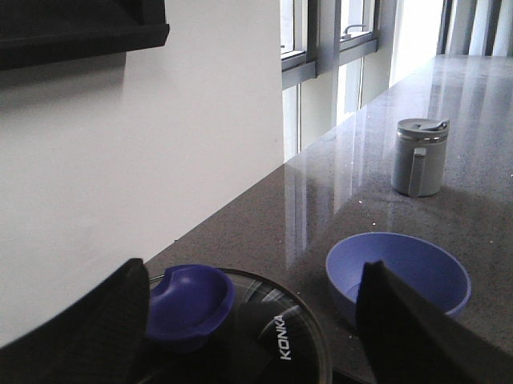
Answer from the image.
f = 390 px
In this image, how far are the gripper's fingertips from the light blue bowl at <428, 268>, in mm? Just the number.

420

